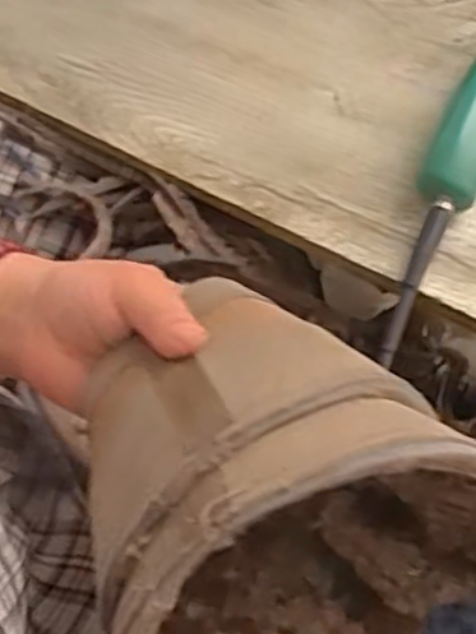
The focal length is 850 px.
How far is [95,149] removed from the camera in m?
0.582

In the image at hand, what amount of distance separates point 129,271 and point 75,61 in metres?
0.281

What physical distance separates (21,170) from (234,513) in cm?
37.6

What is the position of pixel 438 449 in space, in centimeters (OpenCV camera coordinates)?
(7.0, 4.6, 29.2)

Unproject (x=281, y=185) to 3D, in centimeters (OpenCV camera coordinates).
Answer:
(2.8, -8.3, 53.0)

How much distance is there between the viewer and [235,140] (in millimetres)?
555

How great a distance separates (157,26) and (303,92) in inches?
5.10

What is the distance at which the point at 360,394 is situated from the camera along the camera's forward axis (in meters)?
0.317

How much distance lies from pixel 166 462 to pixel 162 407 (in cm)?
3.2

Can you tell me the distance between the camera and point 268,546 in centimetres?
39.1

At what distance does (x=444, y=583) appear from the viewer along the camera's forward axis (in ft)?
1.145

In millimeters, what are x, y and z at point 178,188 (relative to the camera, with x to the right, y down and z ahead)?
(-37, -83, 550)

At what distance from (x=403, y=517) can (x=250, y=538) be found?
0.244 ft

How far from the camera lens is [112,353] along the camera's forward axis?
39.5 cm

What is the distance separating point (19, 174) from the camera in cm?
59.1

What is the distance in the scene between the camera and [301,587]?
386mm

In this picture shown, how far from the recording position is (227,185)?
53.7 centimetres

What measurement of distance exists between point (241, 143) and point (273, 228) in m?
0.069
